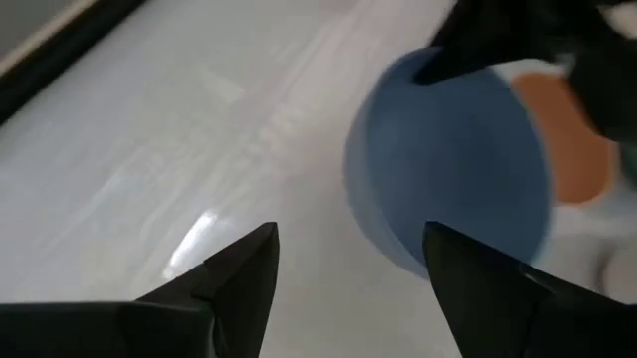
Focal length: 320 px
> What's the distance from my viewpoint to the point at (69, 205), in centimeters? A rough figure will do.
The camera sees the point at (69, 205) at a depth of 27 cm.
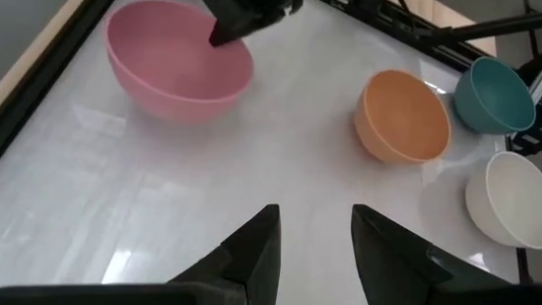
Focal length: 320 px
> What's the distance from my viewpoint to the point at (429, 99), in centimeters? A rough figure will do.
The camera sees the point at (429, 99) at a depth of 49 cm.
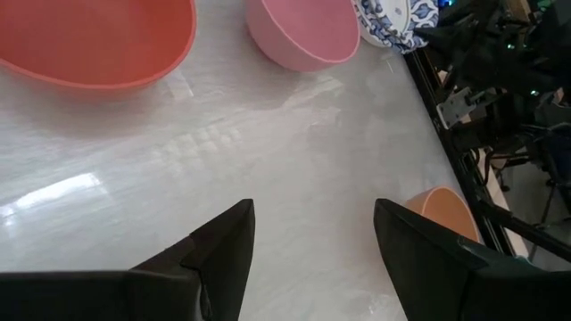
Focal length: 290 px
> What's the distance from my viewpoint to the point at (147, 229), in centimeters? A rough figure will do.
The camera sees the point at (147, 229) at a depth of 24 cm.
